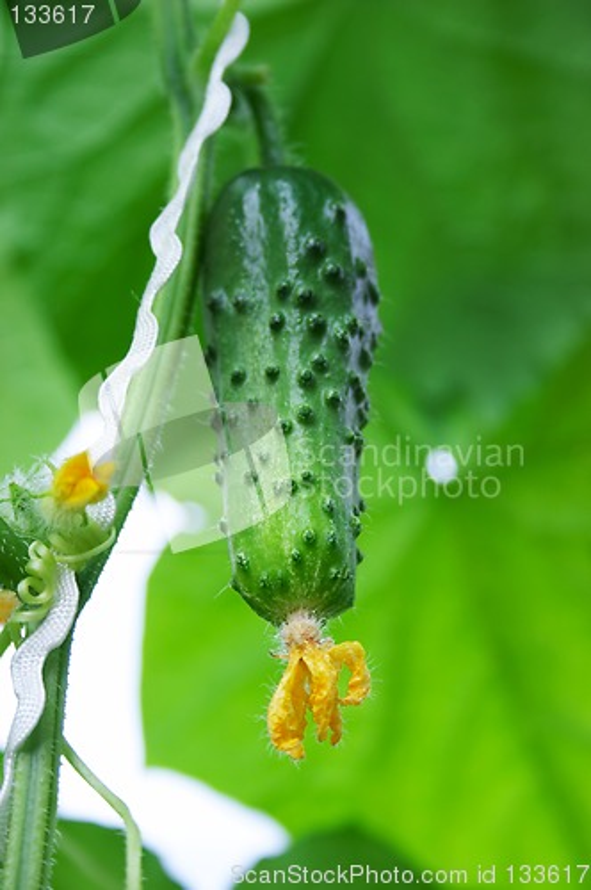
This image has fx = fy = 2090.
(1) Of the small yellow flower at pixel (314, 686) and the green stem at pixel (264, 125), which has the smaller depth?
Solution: the small yellow flower
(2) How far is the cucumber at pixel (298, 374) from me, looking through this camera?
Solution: about 0.41 metres
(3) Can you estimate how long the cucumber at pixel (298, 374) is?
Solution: about 0.09 metres
